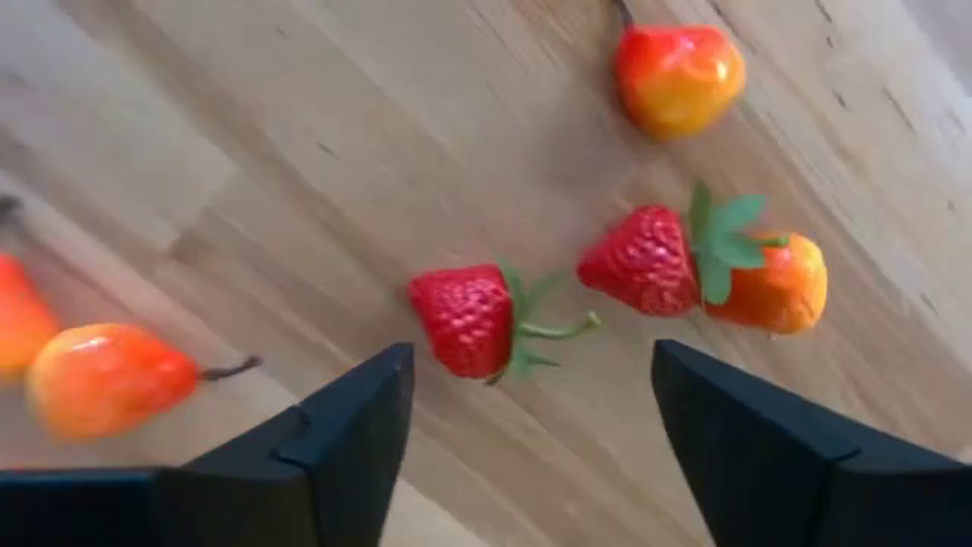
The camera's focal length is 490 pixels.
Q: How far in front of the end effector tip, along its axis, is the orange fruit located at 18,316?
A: 1.7 cm
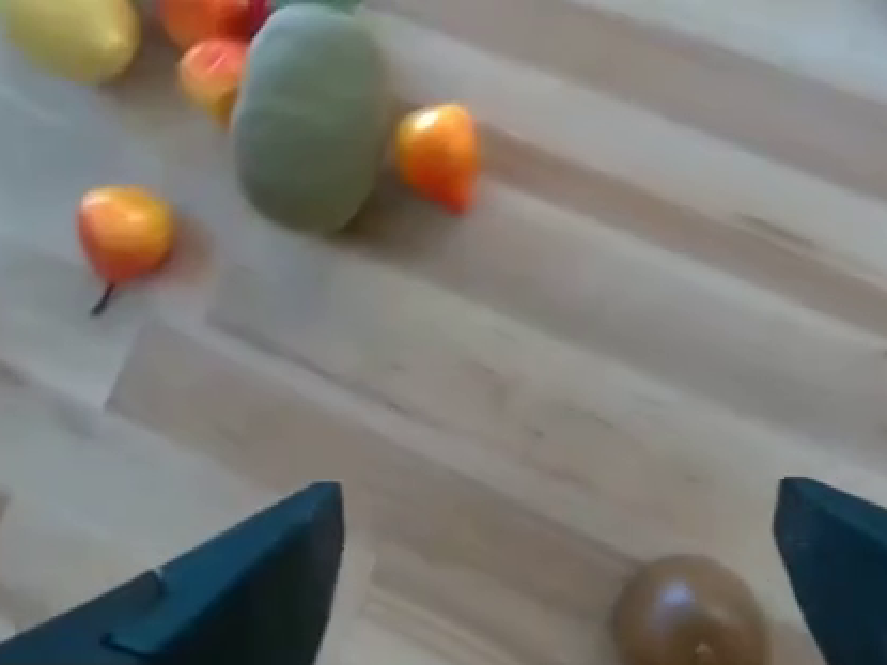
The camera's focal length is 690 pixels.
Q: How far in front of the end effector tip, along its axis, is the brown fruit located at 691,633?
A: 6.9 cm
